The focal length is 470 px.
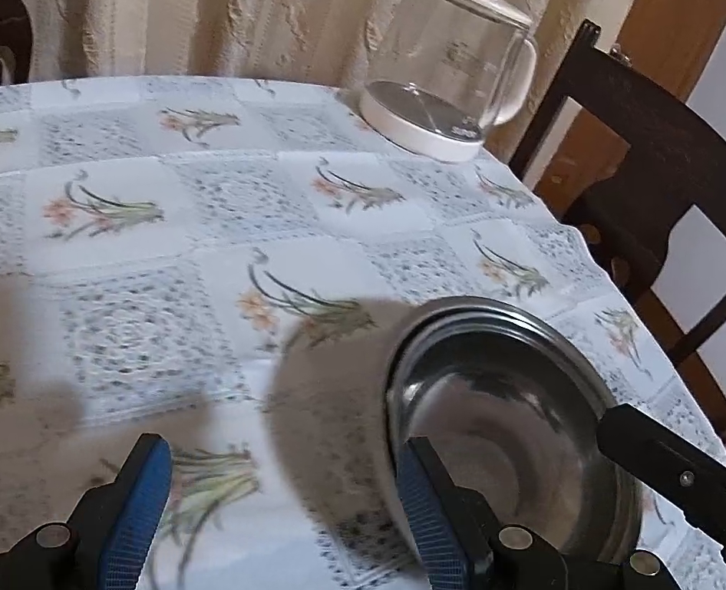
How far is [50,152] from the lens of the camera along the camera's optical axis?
0.288 metres

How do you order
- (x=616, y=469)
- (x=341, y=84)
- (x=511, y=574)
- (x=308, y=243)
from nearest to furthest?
(x=511, y=574) → (x=616, y=469) → (x=308, y=243) → (x=341, y=84)

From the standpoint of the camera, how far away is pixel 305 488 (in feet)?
0.643

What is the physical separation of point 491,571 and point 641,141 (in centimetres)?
62.6

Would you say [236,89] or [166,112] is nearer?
[166,112]

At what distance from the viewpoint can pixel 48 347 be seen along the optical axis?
19.0 cm

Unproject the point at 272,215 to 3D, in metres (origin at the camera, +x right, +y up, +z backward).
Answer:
(-0.061, 0.055, -0.320)

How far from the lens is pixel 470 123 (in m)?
0.521

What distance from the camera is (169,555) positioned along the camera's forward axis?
153 millimetres

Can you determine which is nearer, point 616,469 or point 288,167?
point 616,469

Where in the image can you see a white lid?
(504, 7)

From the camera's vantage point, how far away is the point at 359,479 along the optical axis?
0.208m

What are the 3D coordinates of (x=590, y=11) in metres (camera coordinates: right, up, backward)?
(0.540, 0.631, -0.835)

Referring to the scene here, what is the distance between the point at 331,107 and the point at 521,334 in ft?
1.141

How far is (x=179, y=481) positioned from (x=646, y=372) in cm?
39.3

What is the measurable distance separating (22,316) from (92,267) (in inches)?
2.03

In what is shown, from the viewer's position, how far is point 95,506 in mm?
74

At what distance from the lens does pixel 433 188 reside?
1.423 ft
